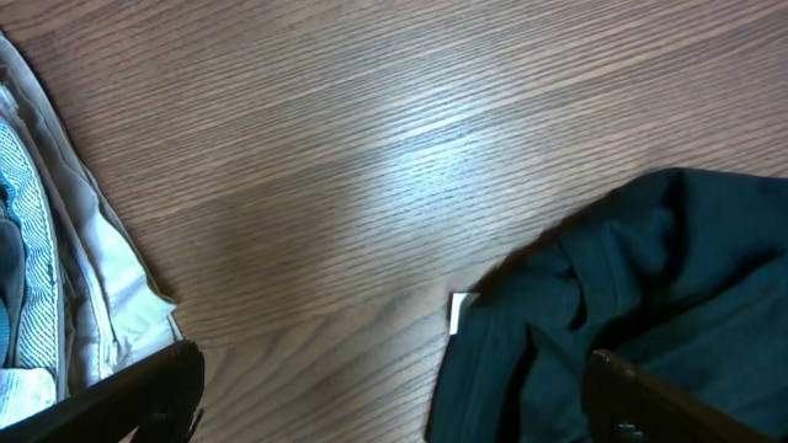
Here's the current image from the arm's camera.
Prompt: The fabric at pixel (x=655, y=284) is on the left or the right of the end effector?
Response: right

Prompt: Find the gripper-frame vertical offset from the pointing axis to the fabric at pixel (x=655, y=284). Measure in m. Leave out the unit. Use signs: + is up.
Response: -0.062

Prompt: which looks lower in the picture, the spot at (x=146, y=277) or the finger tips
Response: the finger tips

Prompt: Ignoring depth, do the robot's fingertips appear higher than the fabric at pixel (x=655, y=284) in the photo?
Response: no

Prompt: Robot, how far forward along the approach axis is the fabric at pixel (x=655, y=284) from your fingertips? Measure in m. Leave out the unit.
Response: 0.122

